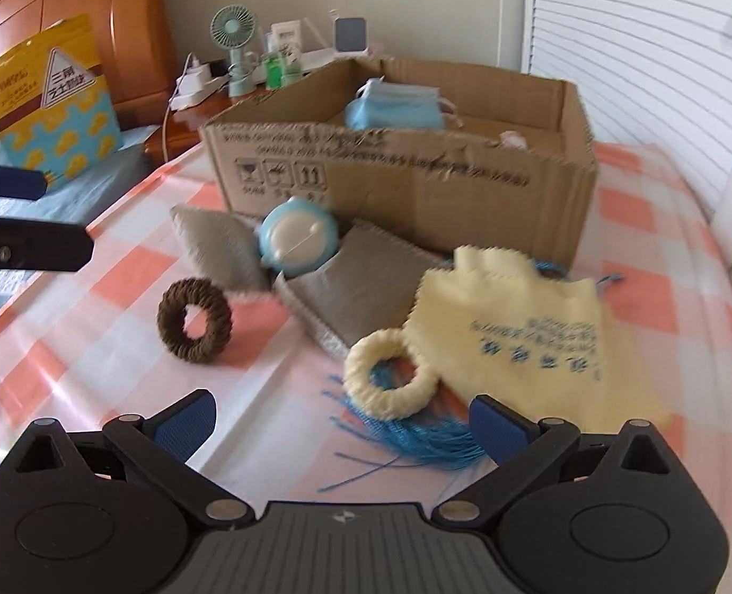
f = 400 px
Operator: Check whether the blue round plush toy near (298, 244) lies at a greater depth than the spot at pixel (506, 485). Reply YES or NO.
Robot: YES
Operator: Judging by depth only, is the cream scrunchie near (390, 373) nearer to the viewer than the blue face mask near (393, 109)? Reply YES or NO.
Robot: YES
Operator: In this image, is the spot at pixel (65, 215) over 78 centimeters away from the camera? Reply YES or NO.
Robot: NO
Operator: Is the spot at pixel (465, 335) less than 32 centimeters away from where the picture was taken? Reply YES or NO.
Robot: YES
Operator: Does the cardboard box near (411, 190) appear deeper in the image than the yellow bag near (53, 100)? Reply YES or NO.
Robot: NO
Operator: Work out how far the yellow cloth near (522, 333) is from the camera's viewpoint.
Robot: I'd estimate 0.169 meters.
